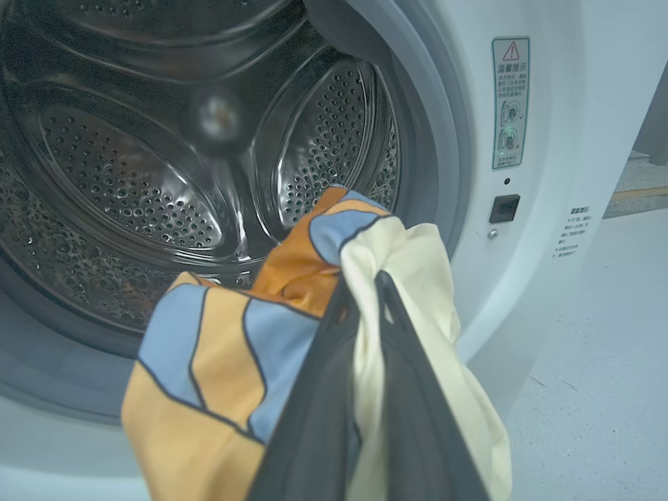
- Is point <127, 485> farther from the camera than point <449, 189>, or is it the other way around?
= point <127, 485>
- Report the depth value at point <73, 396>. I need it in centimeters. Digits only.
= 25
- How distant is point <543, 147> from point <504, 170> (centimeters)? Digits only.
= 3
